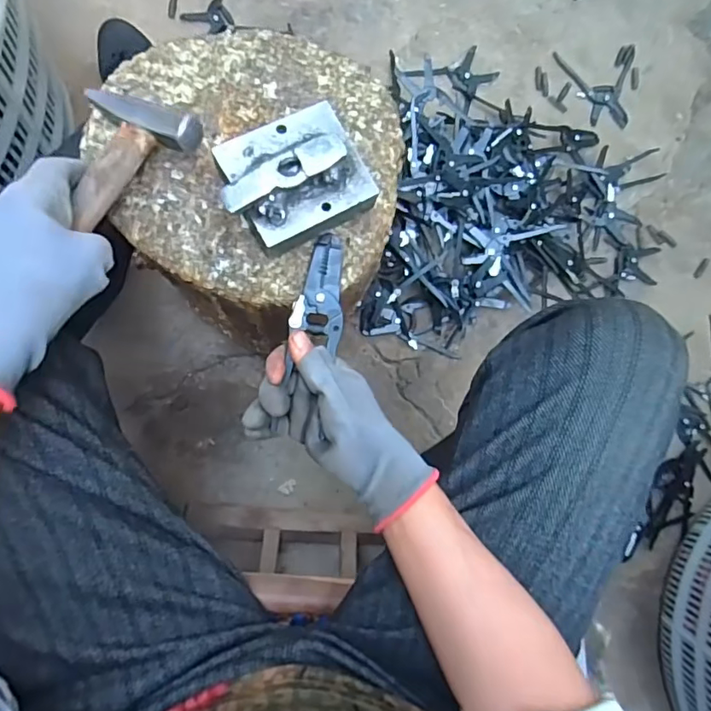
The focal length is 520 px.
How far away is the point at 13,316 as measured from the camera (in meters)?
0.294

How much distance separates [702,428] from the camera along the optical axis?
74.4 centimetres

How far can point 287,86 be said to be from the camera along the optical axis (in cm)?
41.4

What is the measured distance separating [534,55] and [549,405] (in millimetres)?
676

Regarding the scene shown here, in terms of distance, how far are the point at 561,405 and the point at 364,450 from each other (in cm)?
13.4

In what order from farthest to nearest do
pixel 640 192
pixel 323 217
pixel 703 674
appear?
pixel 640 192 → pixel 703 674 → pixel 323 217

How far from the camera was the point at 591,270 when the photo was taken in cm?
75.3

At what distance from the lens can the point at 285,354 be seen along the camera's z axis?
0.393 metres

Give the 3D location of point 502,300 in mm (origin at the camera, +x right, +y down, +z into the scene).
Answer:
(204, -76, 717)

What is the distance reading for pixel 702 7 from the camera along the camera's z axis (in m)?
0.825

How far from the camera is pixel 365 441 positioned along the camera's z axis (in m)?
0.362

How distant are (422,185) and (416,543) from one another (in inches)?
18.81

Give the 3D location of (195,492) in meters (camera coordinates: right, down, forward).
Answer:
(-0.204, 0.175, 0.682)

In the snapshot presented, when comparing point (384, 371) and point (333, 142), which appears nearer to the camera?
point (333, 142)

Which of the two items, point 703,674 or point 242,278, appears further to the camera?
point 703,674

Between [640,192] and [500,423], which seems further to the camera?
[640,192]

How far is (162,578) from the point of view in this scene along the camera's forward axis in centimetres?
39.6

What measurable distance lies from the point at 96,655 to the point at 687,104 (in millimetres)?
1023

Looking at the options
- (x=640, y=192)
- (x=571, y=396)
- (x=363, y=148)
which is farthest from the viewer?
(x=640, y=192)

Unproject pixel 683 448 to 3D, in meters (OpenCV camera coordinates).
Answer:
(0.476, 0.135, 0.747)

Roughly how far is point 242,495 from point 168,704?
0.359 meters

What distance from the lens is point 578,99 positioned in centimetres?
78.6
